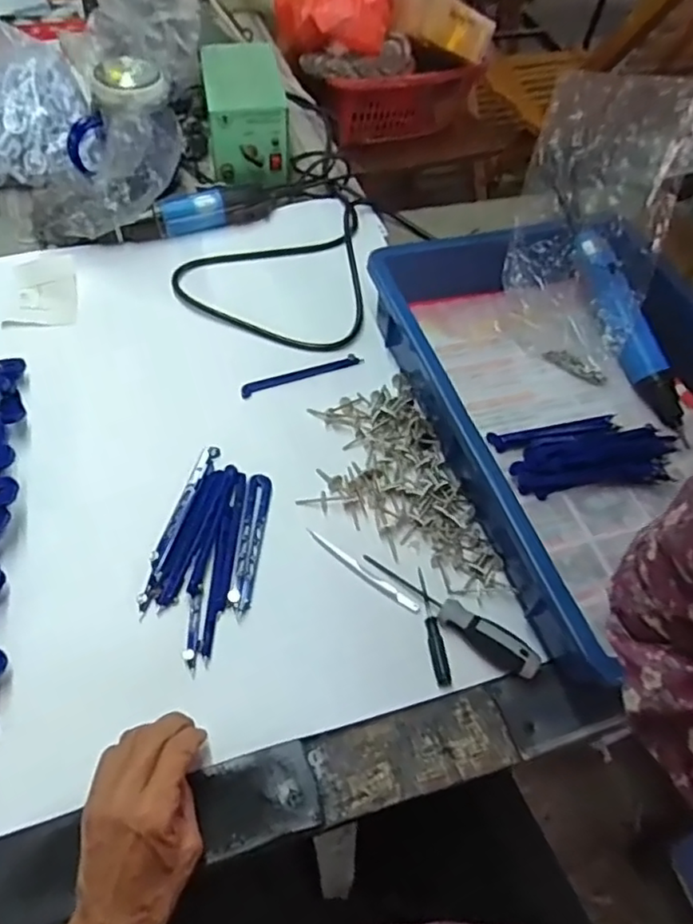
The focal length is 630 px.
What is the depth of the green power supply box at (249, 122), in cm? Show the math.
Edge pixels: (240, 42), (255, 184)
Physical size across the view ≈ 17.1 cm
Apparent size = √((255 − 240)² + (184 − 42)²) = 143 px
Depth = focal length × physical size / apparent size = 630 × 17.1 / 143 = 75.3 cm
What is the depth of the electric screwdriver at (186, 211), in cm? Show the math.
Edge pixels: (94, 240), (276, 203)
Physical size across the view ≈ 20.6 cm
Apparent size = √((276 − 94)² + (240 − 203)²) = 186 px
Depth = focal length × physical size / apparent size = 630 × 20.6 / 186 = 69.8 cm
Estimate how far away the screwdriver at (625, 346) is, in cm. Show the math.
Edge pixels: (585, 228), (684, 443)
Physical size across the view ≈ 23.1 cm
Apparent size = √((684 − 585)² + (443 − 228)²) = 237 px
Depth = focal length × physical size / apparent size = 630 × 23.1 / 237 = 61.4 cm
